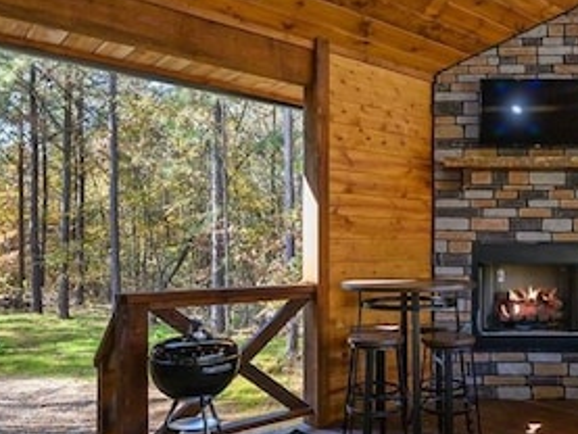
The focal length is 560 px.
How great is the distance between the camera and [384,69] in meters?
4.19

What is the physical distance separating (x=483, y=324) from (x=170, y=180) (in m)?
8.42

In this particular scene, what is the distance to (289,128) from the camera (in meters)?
9.38

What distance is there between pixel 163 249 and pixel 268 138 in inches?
123

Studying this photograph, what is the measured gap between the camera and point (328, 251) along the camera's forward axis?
3.86m

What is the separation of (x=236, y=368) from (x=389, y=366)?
132 cm

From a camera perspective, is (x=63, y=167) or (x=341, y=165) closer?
(x=341, y=165)

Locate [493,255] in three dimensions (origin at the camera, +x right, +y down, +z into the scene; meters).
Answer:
(1.58, 0.29, 4.12)

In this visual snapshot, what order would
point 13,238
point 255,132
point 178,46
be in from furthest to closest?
point 13,238, point 255,132, point 178,46

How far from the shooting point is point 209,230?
10.9 metres

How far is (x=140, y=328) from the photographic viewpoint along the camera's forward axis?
129 inches

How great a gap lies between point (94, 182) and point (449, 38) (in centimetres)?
990

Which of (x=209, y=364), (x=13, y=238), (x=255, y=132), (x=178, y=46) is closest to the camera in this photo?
(x=209, y=364)

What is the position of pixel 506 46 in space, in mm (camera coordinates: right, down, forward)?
(1694, -1330, 4220)

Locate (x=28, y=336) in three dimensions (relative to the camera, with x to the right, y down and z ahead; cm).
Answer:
(-427, 215, 1116)

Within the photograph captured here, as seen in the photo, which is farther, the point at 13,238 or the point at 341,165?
the point at 13,238

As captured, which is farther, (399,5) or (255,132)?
(255,132)

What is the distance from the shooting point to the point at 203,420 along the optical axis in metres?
3.09

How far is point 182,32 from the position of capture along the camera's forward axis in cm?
353

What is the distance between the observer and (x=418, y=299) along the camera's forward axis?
10.3ft

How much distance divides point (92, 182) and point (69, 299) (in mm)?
2587

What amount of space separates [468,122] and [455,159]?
404mm

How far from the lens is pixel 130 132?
11.7 metres
